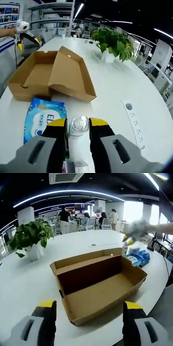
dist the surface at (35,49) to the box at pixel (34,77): 1701 mm
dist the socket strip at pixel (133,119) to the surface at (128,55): 477 mm
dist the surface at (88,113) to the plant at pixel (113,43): 495 mm
